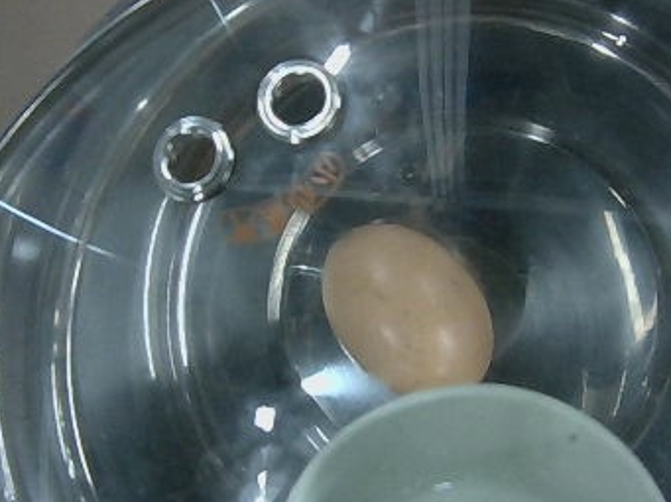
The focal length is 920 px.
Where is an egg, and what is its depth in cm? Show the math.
Pixel: (406, 306)
Endpoints: (329, 317), (483, 294)
Size in pixels = sqrt((483 - 329)**2 + (317 - 294)**2) = 156 px
True size ~ 4.7 cm
Depth = focal length * true size / size in pixels = 920 * 4.7 / 156 = 27.7 cm
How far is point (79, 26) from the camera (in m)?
0.335
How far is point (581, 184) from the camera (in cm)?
28.4
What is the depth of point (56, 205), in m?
0.207
